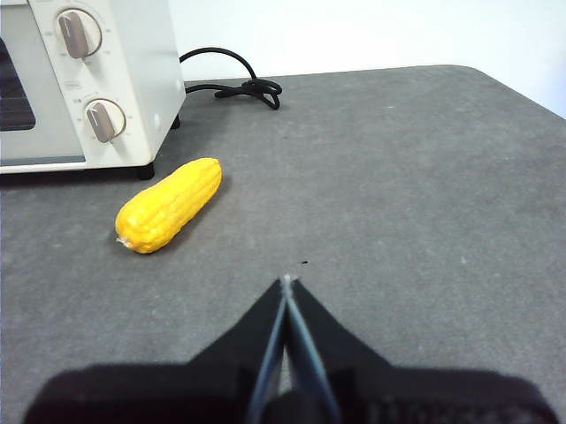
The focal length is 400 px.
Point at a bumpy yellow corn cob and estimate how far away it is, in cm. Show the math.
Location: (169, 203)
Opposite edges: (153, 185), (189, 221)
Apparent span = √((189 − 153)² + (221 − 185)²) = 51 px
True span ≈ 4.3 cm
Depth = focal length × true span ÷ apparent span = 400 × 4.3 ÷ 51 = 33.7 cm
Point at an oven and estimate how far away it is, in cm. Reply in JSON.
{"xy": [89, 79], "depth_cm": 35.0}
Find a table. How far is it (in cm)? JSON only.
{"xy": [424, 177], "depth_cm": 41.7}
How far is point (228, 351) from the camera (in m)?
0.08
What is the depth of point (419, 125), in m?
0.53
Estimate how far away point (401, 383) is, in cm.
5.5
